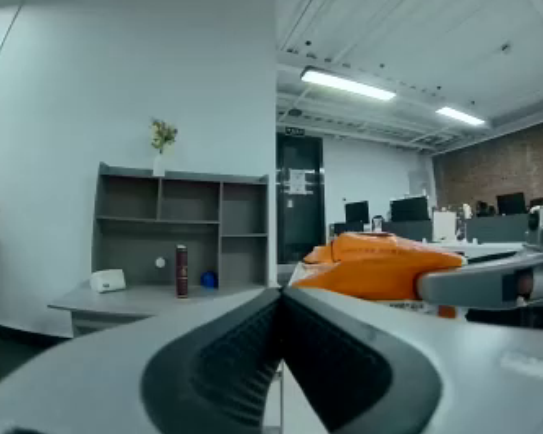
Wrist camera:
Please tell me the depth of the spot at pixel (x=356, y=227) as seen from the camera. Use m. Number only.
3.77

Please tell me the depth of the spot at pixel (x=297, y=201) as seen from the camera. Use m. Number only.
4.38

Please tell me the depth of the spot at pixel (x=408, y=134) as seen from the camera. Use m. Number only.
4.71

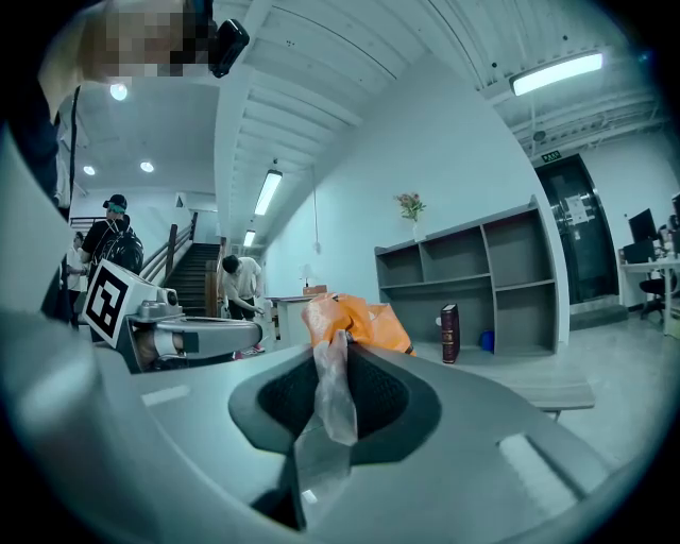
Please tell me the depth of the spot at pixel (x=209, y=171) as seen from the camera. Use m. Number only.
2.11

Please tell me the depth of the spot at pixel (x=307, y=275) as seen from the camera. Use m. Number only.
1.90

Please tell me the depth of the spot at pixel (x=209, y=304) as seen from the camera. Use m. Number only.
1.81

